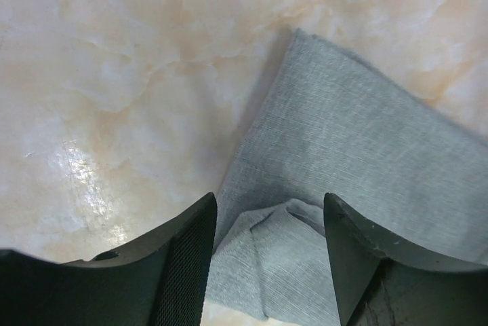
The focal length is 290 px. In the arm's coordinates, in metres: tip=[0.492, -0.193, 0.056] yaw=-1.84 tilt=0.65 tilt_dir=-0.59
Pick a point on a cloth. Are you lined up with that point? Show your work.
Cloth: pixel (346, 138)
Spot straight below the gripper: (257, 181)
Error right in the picture ~ 0.056 m
Error up in the picture ~ 0.025 m
Picture right, in the arm's axes = (cos(yaw), sin(yaw)) = (cos(-1.84), sin(-1.84)) = (-0.266, -0.964)
Picture up, in the arm's axes = (-sin(yaw), cos(yaw)) = (0.964, -0.266)
Move = error right * picture right + error up * picture up = 0.056 * (-0.266, -0.964) + 0.025 * (0.964, -0.266) = (0.009, -0.061) m
Goal = tip + move = (0.492, -0.193) + (0.009, -0.061) = (0.501, -0.254) m
Distance to move = sqrt(0.009**2 + (-0.061)**2) = 0.062 m
Lined up (within 0.02 m)? 0.062 >= 0.02, so no
